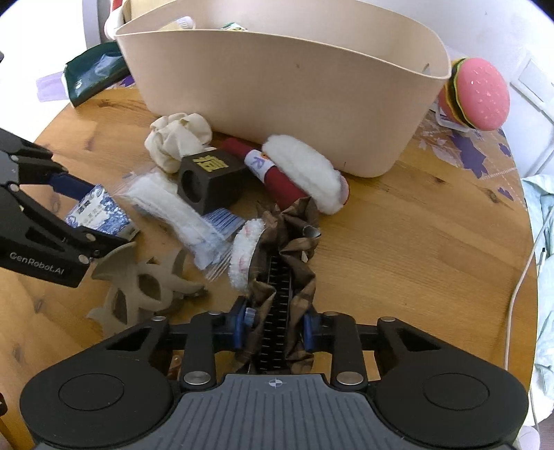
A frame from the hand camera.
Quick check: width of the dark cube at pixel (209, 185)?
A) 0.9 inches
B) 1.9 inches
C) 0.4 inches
B
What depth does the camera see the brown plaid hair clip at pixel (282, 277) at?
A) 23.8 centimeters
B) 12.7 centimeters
B
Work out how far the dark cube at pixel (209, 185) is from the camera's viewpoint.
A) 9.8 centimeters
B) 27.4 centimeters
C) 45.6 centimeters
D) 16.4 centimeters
D
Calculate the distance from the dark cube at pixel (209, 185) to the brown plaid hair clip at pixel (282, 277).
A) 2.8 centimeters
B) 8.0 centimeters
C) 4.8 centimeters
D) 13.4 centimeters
B
